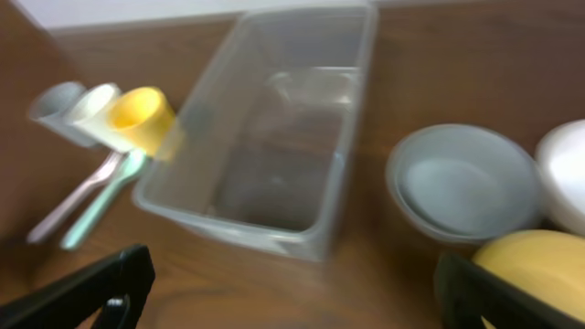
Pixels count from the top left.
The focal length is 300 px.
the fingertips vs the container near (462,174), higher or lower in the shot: lower
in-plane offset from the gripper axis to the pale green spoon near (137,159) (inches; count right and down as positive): (-9.0, 4.2)
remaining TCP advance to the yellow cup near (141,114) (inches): 13.3
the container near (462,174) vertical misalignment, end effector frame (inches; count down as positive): 2.7
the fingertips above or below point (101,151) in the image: below
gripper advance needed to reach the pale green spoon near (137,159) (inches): 13.0
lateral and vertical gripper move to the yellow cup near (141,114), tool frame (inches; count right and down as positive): (-8.4, 1.6)
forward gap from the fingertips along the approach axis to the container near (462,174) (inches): 8.2
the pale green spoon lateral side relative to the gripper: left
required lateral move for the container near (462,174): right
